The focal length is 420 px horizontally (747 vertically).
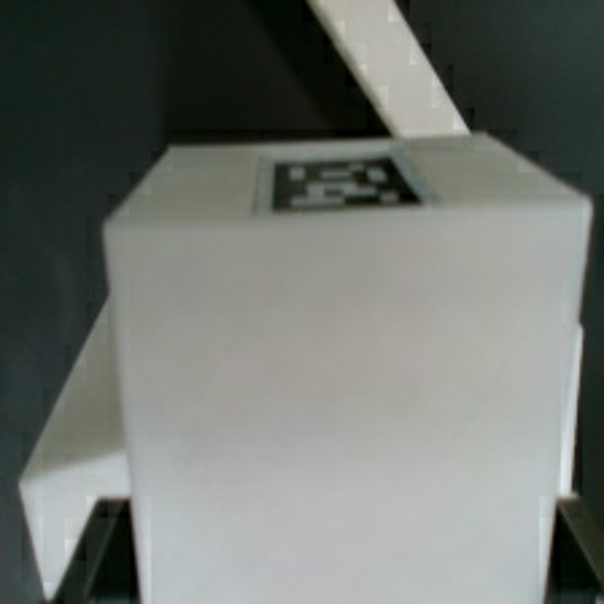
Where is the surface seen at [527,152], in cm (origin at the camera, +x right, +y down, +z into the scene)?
(11.9, -4.4, 23.0)

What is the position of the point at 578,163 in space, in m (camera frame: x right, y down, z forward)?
(0.149, -0.041, 0.235)

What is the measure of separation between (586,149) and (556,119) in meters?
0.021

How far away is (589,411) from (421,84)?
0.576 feet

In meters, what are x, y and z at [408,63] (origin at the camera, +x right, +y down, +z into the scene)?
(0.044, -0.057, 0.184)

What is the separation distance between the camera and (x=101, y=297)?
21.6 centimetres

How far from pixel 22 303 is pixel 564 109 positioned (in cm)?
28.5

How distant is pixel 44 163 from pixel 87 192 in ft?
0.065

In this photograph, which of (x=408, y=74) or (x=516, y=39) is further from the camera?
(x=516, y=39)

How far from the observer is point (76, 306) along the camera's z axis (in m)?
0.215

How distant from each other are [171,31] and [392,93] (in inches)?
4.02

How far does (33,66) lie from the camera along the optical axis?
19.2 centimetres

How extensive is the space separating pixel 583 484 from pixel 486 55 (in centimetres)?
17.3

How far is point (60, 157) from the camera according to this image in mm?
201

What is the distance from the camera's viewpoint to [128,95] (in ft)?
0.655

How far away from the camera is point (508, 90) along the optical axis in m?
0.222

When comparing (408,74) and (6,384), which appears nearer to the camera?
(408,74)

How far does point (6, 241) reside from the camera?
205mm

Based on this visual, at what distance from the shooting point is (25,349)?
0.216m

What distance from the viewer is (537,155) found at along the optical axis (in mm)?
231
